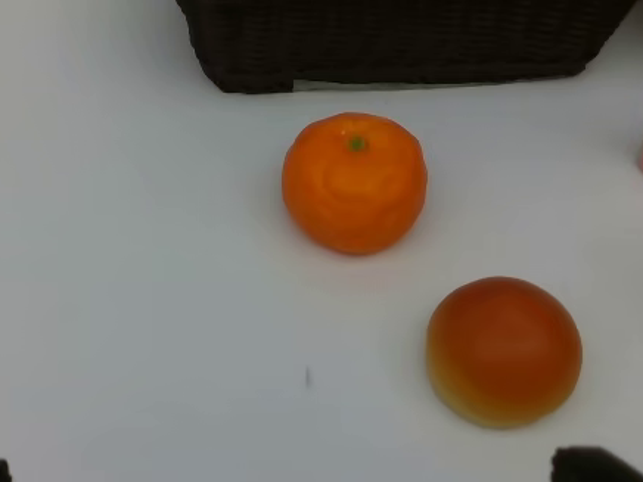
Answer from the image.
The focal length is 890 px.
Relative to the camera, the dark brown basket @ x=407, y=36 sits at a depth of 0.470 metres.
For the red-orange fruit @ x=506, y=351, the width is 0.061 metres.
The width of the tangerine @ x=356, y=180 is 0.068 metres.
